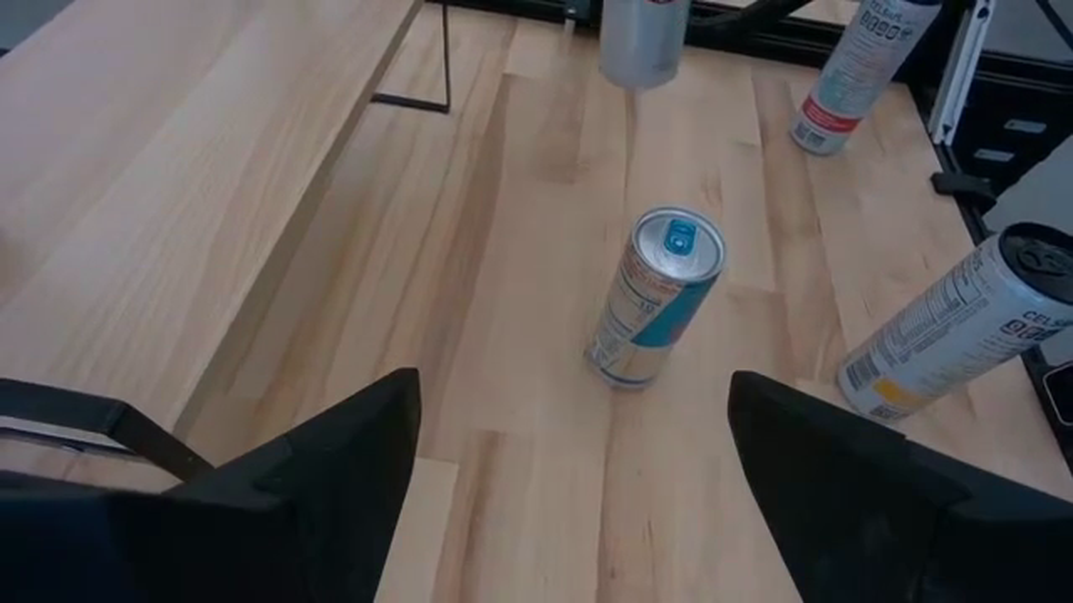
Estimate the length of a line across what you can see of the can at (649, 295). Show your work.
Physical size ≈ 4.9 cm
Edge pixels: (614, 278), (692, 317)
Size in pixels = sqrt((692 - 614)^2 + (317 - 278)^2) = 87 px
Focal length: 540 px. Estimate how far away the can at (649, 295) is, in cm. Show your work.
Distance = focal length * physical size / size in pixels = 540 * 4.9 / 87 = 30.4 cm
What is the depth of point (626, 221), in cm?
47.9
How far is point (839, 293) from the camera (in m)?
0.458
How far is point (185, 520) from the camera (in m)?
0.044
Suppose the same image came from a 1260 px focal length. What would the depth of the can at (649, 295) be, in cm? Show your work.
Distance = focal length * physical size / size in pixels = 1260 * 4.9 / 87 = 71.0 cm
